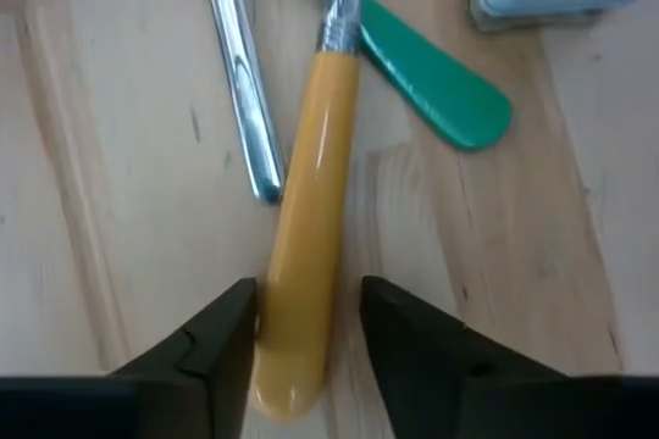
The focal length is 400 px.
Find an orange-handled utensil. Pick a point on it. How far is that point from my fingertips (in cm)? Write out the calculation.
Where the fingertips would meet: pixel (311, 292), depth ≈ 11.0 cm
Orange-handled utensil: pixel (297, 303), depth ≈ 9.2 cm
Ahead = object depth − fingertip depth = 9.2 − 11.0 = -1.8 cm
Right of the fingertips ≈ -0.5 cm
Down from the fingertips ≈ -0.1 cm
Distance = √(ahead² + right² + down²) = √((-1.8)² + (-0.5)² + (-0.1)²) = 1.9 cm
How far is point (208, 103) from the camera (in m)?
0.10
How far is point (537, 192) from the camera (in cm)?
9.9
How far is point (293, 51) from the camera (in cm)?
9.9
